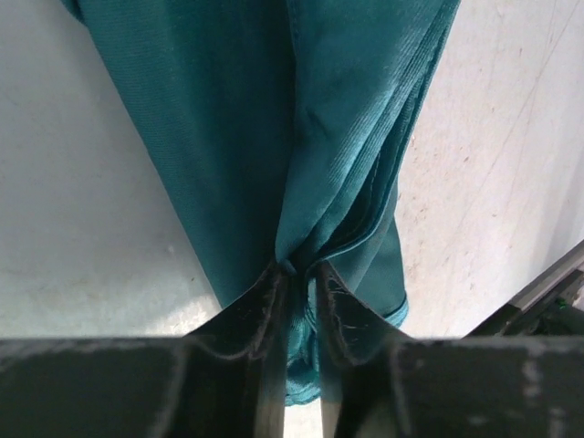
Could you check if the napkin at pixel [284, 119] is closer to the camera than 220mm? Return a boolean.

True

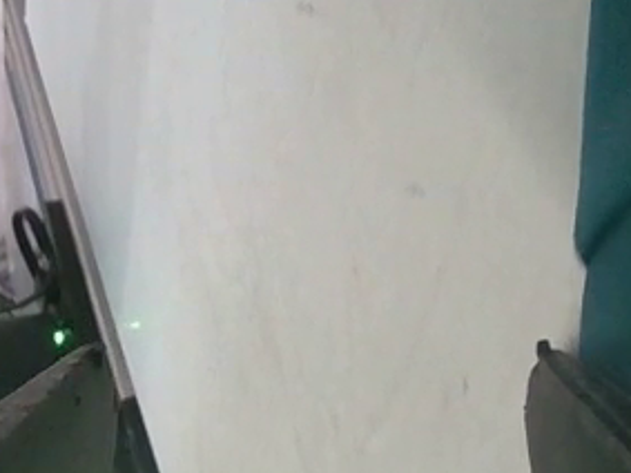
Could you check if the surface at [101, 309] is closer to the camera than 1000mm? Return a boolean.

True

